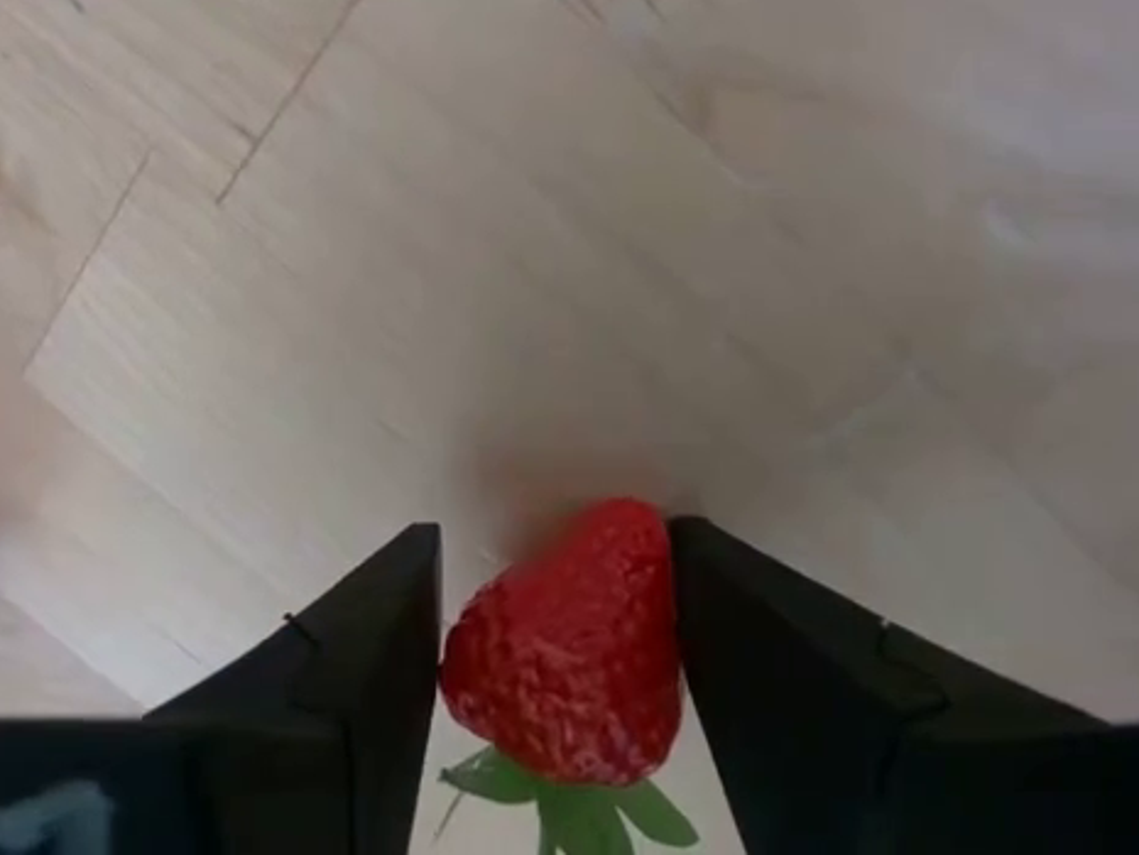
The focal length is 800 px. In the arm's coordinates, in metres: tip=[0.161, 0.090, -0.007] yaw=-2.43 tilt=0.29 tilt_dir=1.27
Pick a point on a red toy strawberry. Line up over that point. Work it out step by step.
Red toy strawberry: at (559, 657)
Going straight down, the gripper lands at: (554, 553)
Offset right in the picture ≈ 0.003 m
Offset up in the picture ≈ 0.001 m
Picture right, in the arm's axes = (cos(yaw), sin(yaw)) = (cos(-2.43), sin(-2.43)) = (-0.757, -0.653)
Picture up, in the arm's axes = (-sin(yaw), cos(yaw)) = (0.653, -0.757)
Move = offset right × picture right + offset up × picture up = 0.003 × (-0.757, -0.653) + 0.001 × (0.653, -0.757) = (-0.002, -0.003) m
Target = tip + move = (0.161, 0.090) + (-0.002, -0.003) = (0.159, 0.087) m
Length of the move = √((-0.002)² + (-0.003)²) = 0.004 m
Already lined up (within 0.02 m)? 0.004 < 0.02, so yes
